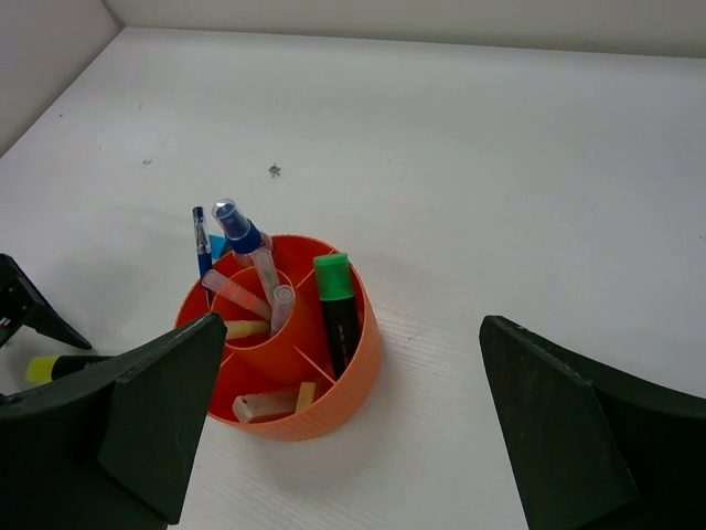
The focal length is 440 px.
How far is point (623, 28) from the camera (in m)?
0.487
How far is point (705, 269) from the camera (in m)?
0.352
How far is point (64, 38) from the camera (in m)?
0.738
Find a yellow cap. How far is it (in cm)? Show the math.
Location: (40, 367)
Edge pixels: (36, 382), (44, 357)
Size in the image = √((44 − 36)² + (382 − 357)²) = 26 px
Physical size ≈ 2.5 cm
Depth = focal length × physical size / size in the image = 440 × 2.5 / 26 = 42.3 cm
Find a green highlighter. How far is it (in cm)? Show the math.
Location: (332, 269)
Edge pixels: (324, 318), (356, 312)
Size in the image = √((356 − 324)² + (318 − 312)²) = 33 px
Physical size ≈ 2.4 cm
Depth = focal length × physical size / size in the image = 440 × 2.4 / 33 = 32.0 cm
